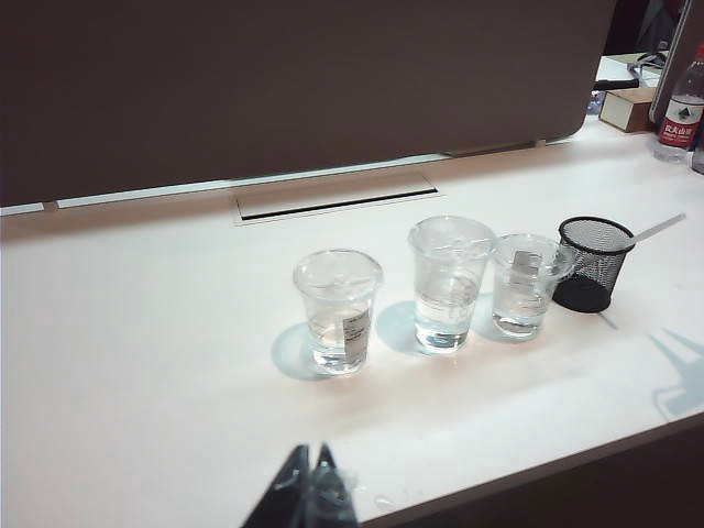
The gripper's remaining advance to be level with the labelled cup at (338, 281) is 383 millimetres.
